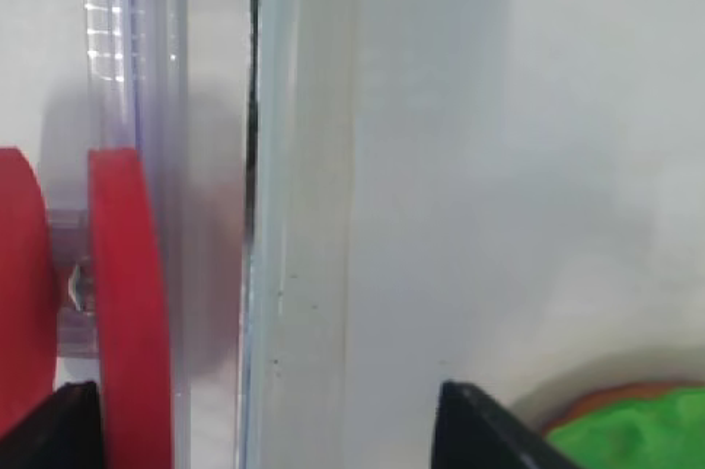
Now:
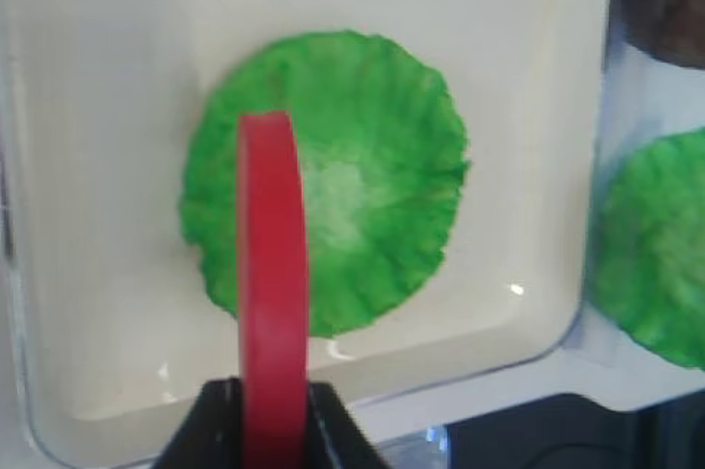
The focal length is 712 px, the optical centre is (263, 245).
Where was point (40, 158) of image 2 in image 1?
[288, 466]
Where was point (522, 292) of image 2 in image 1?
out of view
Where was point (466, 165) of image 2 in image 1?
out of view
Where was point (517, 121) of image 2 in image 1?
out of view
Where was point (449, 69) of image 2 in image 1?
out of view
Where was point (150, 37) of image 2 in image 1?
[454, 347]
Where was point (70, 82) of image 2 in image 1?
[341, 390]
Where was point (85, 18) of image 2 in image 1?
[374, 322]
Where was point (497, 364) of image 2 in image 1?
out of view
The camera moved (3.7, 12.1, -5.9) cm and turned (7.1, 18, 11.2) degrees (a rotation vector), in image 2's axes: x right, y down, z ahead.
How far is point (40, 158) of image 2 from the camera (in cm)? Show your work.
Match in image 1: (288, 466)
Lens distortion: small
Without the rotation = (288, 466) rotated by (-7.1, -18, -11.2) degrees = (112, 589)
Disparity in y = 589 - 158 = 431 px
Pixels from centre = 589 - 245 = 344 px
Depth = (focal length * move down - pixels from centre * move ahead) / disparity = (712 * 12.1 - 344 * (-5.9)) / 431 = (8615.2 - (-2029.6)) / 431 = 10644.8 / 431 = 24.7 cm
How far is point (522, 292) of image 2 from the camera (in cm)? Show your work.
Match in image 1: out of view, so can't triangulate
Estimated depth ≈ 35.1 cm
